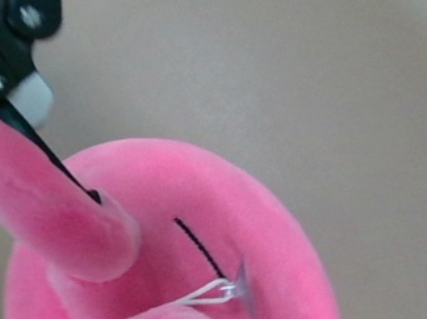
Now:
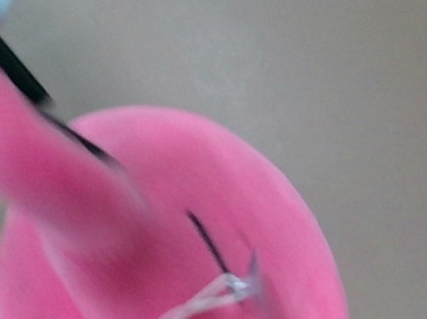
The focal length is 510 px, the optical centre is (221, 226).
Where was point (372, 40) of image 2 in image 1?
[367, 69]
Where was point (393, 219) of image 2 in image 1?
[390, 244]
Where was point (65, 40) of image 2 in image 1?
[67, 68]
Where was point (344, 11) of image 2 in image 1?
[339, 41]
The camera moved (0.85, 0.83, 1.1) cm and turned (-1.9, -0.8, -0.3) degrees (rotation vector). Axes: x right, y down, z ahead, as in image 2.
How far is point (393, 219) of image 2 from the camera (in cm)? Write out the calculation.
Same point in image 1: (390, 244)
Lens distortion: small
Corrected for the turn = (390, 244) rotated by (1.9, 0.8, 0.3) degrees = (398, 228)
Disparity in y = 228 - 219 = 9 px, too small to triangulate
Estimated depth: about 51.1 cm
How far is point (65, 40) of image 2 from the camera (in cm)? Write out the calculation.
Same point in image 1: (67, 68)
Lens distortion: small
Corrected for the turn = (67, 68) rotated by (1.9, 0.8, 0.3) degrees = (74, 49)
Disparity in x = 74 - 65 = 9 px, too small to triangulate
Estimated depth: about 65.8 cm
